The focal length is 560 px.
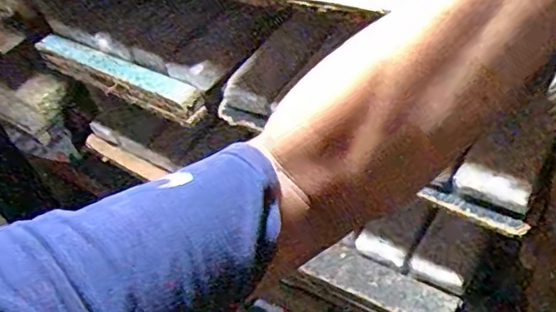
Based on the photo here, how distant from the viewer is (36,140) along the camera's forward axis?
108.6 centimetres

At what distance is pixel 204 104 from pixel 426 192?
0.303 metres

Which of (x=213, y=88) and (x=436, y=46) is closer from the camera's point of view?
(x=436, y=46)

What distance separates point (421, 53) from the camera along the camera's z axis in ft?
0.878

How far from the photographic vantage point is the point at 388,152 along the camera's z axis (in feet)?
0.965

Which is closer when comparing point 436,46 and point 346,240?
point 436,46

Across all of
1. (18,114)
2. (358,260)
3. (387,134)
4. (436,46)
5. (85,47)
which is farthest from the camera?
(18,114)

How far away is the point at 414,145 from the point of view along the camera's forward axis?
0.953 feet

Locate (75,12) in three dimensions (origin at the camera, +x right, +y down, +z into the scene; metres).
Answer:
(-0.269, -0.190, 0.736)

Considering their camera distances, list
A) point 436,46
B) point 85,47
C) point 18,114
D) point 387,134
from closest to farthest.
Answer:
1. point 436,46
2. point 387,134
3. point 85,47
4. point 18,114

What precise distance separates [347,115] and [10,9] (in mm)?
845

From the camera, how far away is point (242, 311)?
1265 mm

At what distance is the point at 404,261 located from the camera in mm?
679

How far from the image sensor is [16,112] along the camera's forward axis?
104.4 cm

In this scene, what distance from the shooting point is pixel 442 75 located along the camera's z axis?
265 mm

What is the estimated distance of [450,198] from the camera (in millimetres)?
534

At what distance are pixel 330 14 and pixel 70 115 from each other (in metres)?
0.753

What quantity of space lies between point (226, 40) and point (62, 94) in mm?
493

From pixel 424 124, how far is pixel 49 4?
2.065 ft

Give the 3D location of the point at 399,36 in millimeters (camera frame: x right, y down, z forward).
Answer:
(61, -60, 279)

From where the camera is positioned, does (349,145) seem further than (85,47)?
No

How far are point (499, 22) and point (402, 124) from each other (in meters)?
0.068

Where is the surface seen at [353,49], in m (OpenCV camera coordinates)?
(0.042, -0.059, 0.307)
